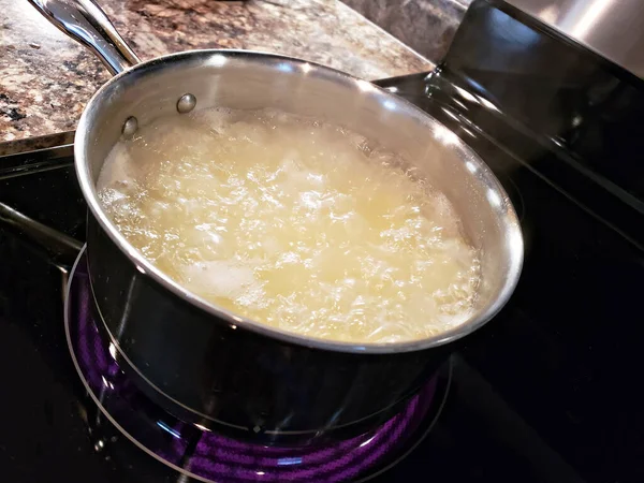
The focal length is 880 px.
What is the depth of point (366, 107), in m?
0.522
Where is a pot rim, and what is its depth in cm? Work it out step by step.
Position in the image: (258, 326)
Edge pixels: (74, 146), (515, 284)
Size in pixels = √((515 - 74)² + (284 - 146)²) = 462 px
Real size ≈ 20.0 cm
Depth = focal length × real size / size in pixels = 880 × 20.0 / 462 = 38.1 cm
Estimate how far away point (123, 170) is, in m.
0.470
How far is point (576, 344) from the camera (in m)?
0.507
